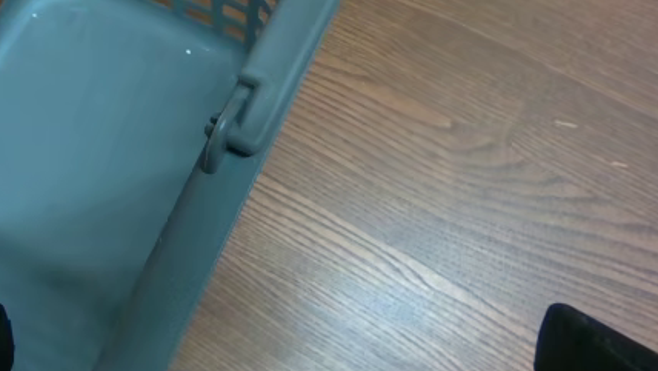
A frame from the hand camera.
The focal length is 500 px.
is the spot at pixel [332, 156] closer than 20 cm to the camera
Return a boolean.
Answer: false
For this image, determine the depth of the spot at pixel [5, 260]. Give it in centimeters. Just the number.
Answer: 35.0
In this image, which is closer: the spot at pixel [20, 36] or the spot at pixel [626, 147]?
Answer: spot at pixel [20, 36]
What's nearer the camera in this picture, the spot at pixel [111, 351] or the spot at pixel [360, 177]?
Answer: spot at pixel [111, 351]
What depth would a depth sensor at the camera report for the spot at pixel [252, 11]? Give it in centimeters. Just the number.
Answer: 34.3
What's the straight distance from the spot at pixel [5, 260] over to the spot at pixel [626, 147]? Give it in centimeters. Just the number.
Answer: 51.6
